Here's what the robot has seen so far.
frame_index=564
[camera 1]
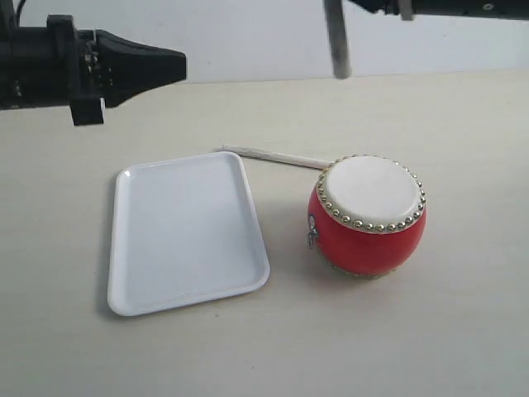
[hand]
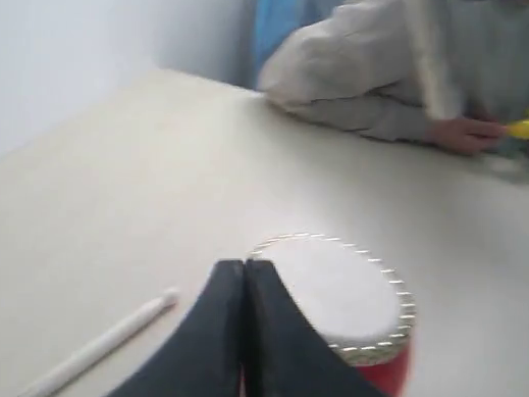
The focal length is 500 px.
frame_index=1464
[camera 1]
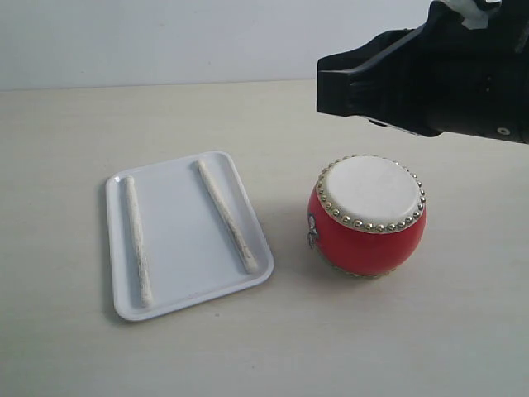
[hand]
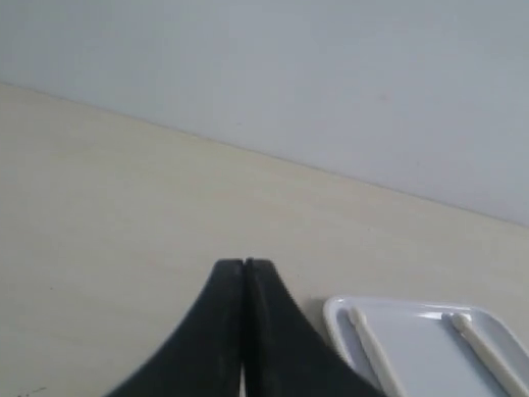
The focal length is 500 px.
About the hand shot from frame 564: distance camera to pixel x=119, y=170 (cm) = 63.6
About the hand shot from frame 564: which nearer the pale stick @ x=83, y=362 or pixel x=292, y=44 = pale stick @ x=83, y=362
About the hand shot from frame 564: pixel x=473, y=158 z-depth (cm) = 84.4
